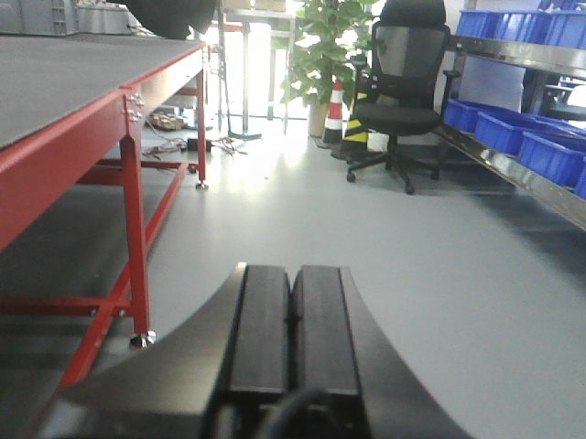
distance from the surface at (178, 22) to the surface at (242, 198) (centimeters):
107
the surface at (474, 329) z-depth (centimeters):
159
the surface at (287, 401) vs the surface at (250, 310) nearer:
surface at (287, 401)
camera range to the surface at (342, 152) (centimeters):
324
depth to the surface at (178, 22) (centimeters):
263
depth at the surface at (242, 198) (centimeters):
253
